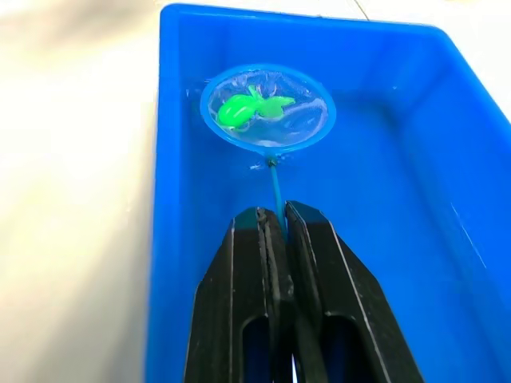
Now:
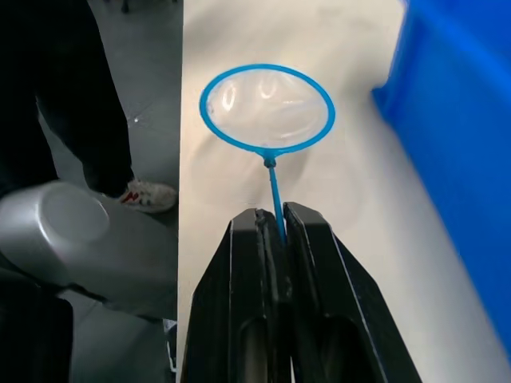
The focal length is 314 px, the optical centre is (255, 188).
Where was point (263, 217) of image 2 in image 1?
on the gripper
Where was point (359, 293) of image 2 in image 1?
on the gripper
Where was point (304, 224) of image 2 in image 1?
on the gripper
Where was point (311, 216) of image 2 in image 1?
on the gripper
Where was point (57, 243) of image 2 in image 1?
out of view
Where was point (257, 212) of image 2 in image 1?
on the gripper
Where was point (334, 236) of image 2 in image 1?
on the gripper
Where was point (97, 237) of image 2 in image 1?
out of view
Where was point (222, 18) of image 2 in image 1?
out of view
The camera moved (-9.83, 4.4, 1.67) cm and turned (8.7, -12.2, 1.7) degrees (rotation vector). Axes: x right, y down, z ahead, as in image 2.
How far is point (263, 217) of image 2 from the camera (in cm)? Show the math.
In image 1: it moves with the camera, so can't triangulate
Depth ≈ 8.2 cm
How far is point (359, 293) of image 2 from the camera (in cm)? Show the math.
In image 1: it moves with the camera, so can't triangulate
Depth ≈ 6.1 cm
